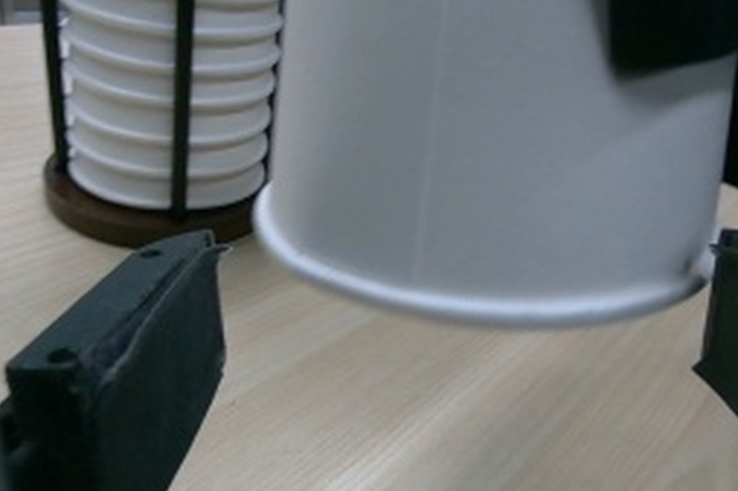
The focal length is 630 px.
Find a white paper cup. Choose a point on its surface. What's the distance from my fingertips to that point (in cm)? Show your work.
Where the fingertips would meet: pixel (469, 260), depth ≈ 11.4 cm
White paper cup: pixel (489, 193), depth ≈ 8.0 cm
Forward = object depth - fingertip depth = 8.0 - 11.4 = -3.4 cm
Right of the fingertips ≈ 0.0 cm
Down from the fingertips ≈ -1.1 cm
Total distance = √(forward² + right² + down²) = √((-3.4)² + 0.0² + (-1.1)²) = 3.6 cm
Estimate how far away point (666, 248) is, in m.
0.088
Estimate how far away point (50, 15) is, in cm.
24.7
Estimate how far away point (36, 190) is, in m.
0.286
